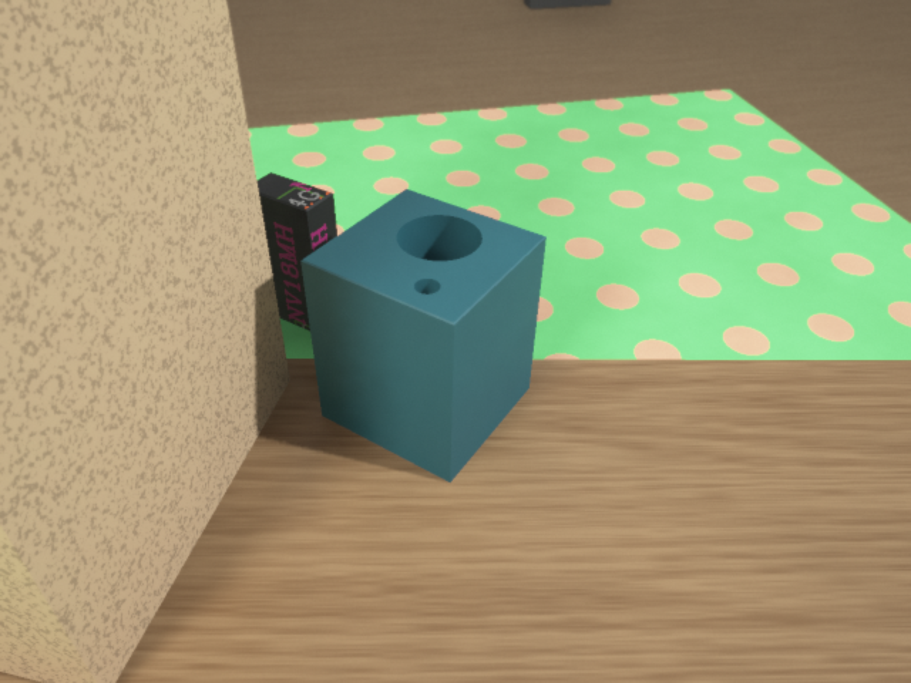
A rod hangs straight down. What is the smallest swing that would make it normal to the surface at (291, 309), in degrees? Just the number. 90
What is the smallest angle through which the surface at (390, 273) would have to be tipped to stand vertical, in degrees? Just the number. 90
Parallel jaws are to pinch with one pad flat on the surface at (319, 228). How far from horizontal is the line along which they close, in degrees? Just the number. 0
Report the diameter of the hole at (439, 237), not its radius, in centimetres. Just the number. 3
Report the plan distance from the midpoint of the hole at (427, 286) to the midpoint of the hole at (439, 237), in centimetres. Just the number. 3
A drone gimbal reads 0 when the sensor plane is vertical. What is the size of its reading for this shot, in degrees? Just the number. 40
